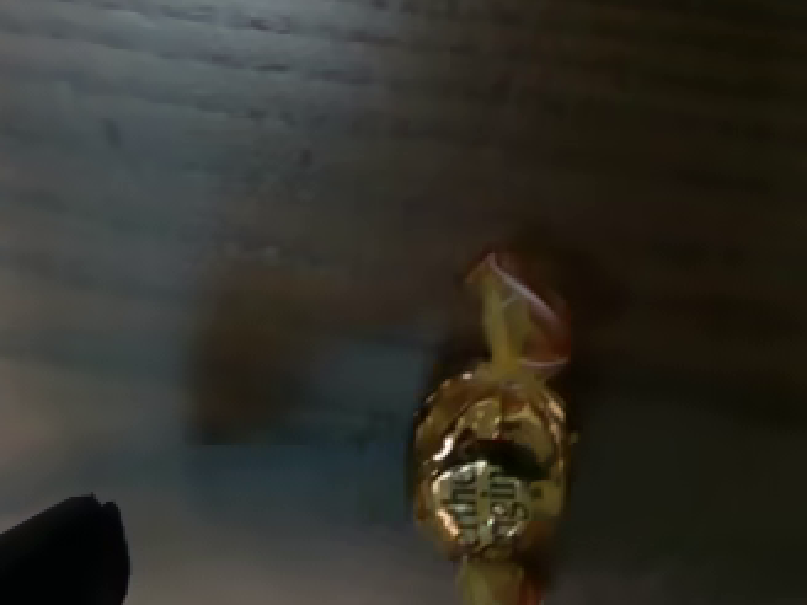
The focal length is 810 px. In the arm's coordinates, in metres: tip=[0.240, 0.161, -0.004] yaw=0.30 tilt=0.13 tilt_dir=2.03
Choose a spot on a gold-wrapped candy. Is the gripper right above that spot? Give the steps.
Gold-wrapped candy: pixel (493, 458)
Where the gripper would land: (495, 505)
Offset right in the image ≈ -0.001 m
Offset up in the image ≈ 0.009 m
Image right, in the arm's axes = (cos(yaw), sin(yaw)) = (cos(0.30), sin(0.30)) = (0.955, 0.296)
Image up, in the arm's axes = (-sin(yaw), cos(yaw)) = (-0.296, 0.955)
Move = offset right * image right + offset up * image up = -0.001 * (0.955, 0.296) + 0.009 * (-0.296, 0.955) = (-0.004, 0.008) m
Goal = tip + move = (0.240, 0.161) + (-0.004, 0.008) = (0.236, 0.169) m
Distance to move = sqrt((-0.004)^2 + 0.008^2) = 0.009 m
Lined up (within 0.02 m)? 0.009 < 0.02, so yes
